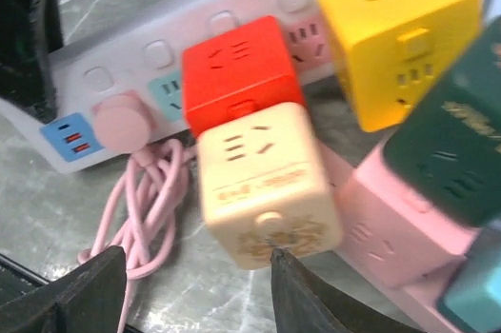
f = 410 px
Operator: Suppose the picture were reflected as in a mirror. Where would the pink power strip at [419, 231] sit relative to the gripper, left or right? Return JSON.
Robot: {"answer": "left"}
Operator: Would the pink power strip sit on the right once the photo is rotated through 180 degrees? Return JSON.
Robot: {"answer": "no"}
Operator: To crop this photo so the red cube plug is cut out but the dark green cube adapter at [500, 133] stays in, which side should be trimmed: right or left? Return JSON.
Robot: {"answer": "left"}
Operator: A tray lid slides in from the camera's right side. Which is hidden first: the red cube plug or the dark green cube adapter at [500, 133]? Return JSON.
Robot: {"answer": "the dark green cube adapter"}
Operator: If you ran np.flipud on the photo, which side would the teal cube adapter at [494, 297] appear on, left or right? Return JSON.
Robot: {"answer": "right"}
